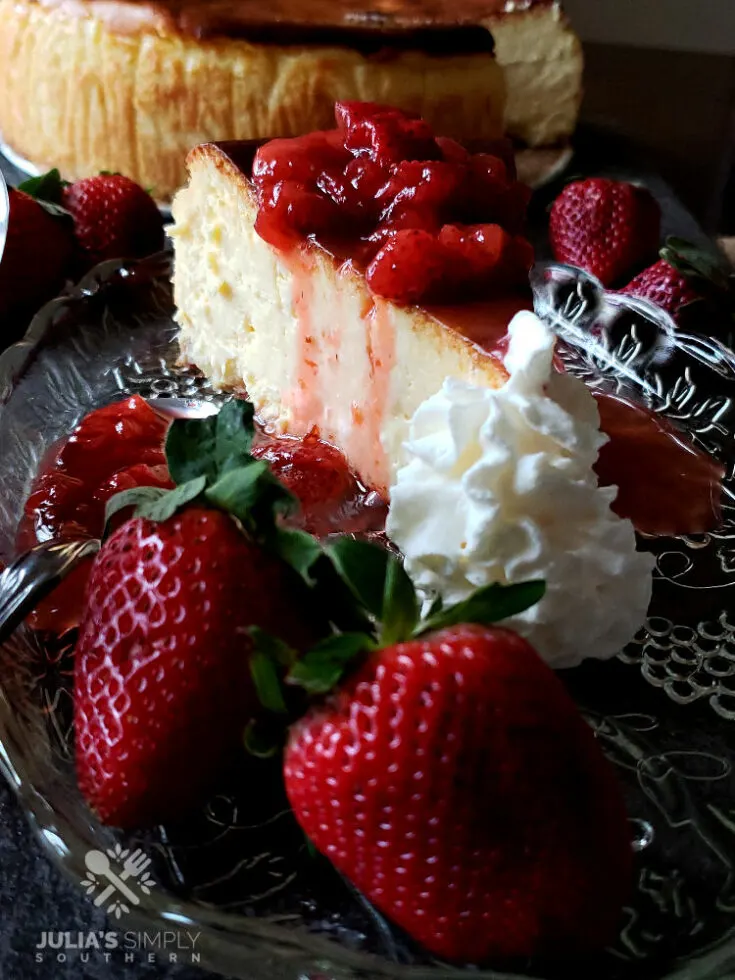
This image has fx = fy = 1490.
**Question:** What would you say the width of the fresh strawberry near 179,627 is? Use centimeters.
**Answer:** 2.7 centimeters

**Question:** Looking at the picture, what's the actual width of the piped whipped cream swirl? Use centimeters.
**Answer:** 4.3 centimeters

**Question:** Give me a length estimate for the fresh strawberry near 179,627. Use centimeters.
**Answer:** 5.2 centimeters

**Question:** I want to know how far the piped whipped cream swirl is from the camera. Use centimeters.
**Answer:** 20.8 centimeters

